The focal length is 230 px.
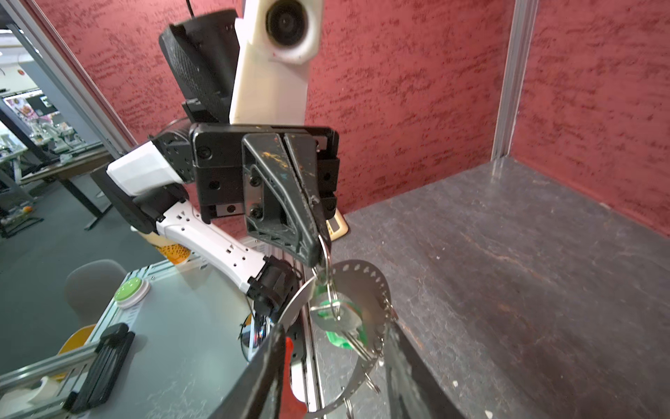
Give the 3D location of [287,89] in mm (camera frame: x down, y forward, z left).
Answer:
(-67, 149, 27)

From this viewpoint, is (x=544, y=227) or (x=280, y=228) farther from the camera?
(x=544, y=227)

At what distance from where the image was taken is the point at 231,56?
7.31 inches

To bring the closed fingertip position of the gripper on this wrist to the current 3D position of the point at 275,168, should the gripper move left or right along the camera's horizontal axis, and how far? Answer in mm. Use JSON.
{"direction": "left", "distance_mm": 28}

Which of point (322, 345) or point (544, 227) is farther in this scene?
point (544, 227)

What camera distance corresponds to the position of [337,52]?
1.850 feet

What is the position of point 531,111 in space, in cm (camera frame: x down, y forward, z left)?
(-24.3, 66.4, -56.8)

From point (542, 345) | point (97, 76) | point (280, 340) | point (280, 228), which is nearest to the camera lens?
point (280, 340)

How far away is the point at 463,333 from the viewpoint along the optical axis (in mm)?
417

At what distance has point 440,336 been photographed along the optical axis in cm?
42.2

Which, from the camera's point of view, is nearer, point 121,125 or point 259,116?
point 259,116

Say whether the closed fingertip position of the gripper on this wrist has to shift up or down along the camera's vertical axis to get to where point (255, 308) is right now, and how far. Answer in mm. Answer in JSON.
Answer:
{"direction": "down", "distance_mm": 126}

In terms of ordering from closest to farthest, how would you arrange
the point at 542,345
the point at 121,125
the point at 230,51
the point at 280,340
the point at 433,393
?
the point at 433,393 → the point at 280,340 → the point at 230,51 → the point at 542,345 → the point at 121,125

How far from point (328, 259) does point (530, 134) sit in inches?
33.66

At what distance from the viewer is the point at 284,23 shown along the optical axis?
11.8 centimetres

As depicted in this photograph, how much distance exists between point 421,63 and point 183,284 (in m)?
0.876

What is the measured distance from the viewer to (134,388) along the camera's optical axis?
0.487 metres

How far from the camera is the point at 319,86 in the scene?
0.595 metres

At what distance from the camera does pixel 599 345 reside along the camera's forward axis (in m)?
0.359

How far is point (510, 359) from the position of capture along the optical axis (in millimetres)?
373

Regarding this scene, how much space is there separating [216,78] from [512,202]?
0.716 m

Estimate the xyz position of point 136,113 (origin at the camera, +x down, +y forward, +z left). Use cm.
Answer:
(-19.6, 54.7, 45.4)

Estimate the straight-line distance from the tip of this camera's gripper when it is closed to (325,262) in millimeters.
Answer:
29

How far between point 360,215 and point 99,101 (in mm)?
678

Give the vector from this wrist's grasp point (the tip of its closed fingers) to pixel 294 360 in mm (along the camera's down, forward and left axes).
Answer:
(232, 358, 69)

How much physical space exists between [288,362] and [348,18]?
691 millimetres

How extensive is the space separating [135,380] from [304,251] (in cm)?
65.0
